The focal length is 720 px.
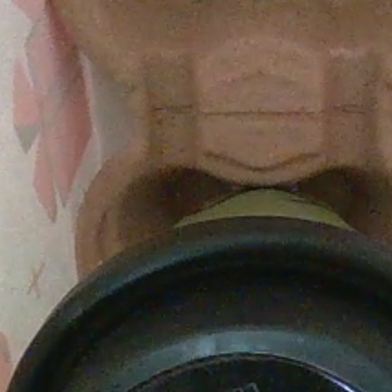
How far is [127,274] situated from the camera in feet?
0.359

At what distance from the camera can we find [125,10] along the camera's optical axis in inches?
7.54

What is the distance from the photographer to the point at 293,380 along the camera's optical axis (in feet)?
0.313

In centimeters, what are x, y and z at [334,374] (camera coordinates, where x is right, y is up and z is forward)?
(1.9, -2.4, 9.5)

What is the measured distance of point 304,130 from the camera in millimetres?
188

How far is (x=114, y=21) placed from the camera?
0.619 feet

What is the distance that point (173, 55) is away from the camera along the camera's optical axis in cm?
18.8

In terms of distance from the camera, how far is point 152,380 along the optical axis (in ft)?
0.324

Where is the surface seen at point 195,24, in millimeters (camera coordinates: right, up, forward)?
(0, 45, 198)

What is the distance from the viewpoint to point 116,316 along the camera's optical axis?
0.110 meters

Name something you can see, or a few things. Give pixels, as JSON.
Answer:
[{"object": "cardboard carrier", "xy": [257, 39]}]
